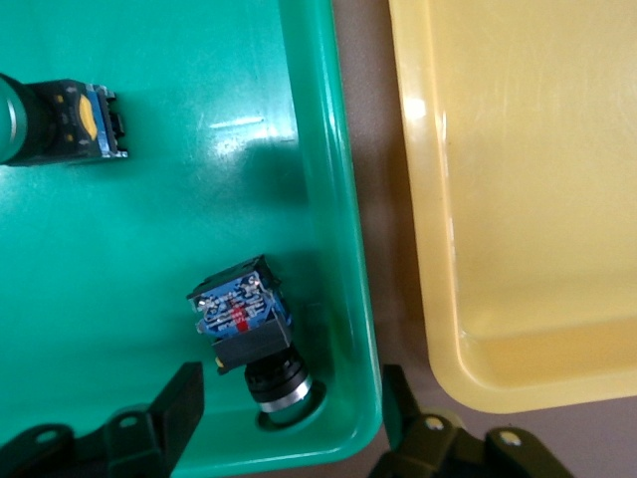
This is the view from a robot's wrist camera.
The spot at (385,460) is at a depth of 0.088 m.
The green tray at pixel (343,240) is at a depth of 0.167 m.
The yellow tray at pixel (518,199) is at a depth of 0.187 m.
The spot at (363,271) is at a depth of 0.169 m.
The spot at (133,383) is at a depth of 0.206 m.
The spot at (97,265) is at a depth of 0.192 m.
